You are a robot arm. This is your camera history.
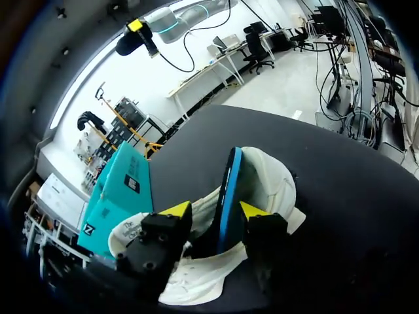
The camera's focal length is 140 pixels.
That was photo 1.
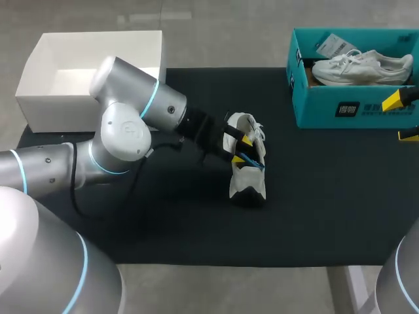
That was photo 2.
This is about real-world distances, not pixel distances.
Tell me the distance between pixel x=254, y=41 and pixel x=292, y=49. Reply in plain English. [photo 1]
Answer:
About 190 cm apart.
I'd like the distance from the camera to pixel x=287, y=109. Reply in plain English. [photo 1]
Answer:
143 cm from the camera.
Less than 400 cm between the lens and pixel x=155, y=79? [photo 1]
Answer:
yes
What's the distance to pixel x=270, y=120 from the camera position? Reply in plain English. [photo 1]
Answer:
That's 31 cm.
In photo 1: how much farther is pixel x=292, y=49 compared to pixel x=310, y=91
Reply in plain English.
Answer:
142 cm, approximately.
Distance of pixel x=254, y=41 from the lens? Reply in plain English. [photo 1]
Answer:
Approximately 213 cm.
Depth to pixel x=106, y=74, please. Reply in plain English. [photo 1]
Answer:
The camera is 186 cm from pixel x=106, y=74.
